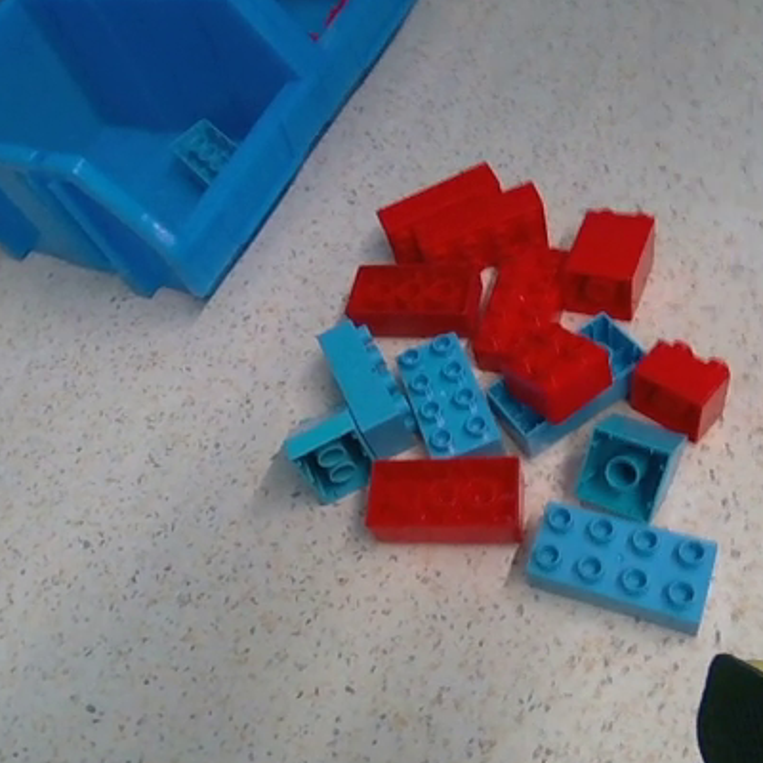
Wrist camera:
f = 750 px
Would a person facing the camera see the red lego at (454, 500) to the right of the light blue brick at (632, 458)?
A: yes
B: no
A
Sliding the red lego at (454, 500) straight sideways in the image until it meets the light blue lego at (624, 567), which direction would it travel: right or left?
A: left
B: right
B
